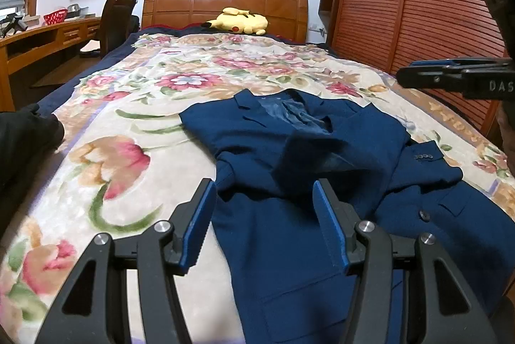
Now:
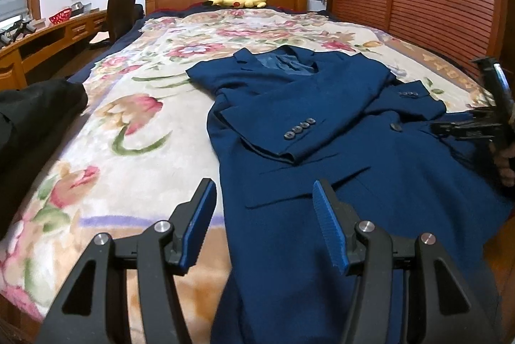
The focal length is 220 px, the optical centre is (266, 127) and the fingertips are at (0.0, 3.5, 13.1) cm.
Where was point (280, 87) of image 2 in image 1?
[289, 149]
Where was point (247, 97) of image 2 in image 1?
[253, 166]
